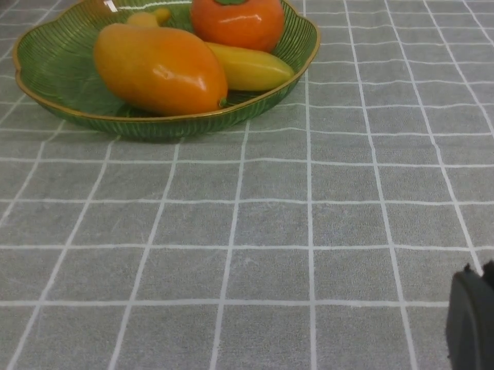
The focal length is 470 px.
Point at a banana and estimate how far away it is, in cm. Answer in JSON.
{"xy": [249, 67], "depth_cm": 38.0}
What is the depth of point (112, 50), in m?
0.343
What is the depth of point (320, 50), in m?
0.466
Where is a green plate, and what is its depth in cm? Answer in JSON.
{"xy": [62, 76], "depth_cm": 40.1}
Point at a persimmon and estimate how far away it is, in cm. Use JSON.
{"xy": [239, 23], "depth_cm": 39.9}
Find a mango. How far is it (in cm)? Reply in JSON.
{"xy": [159, 69], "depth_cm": 33.1}
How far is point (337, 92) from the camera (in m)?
0.409
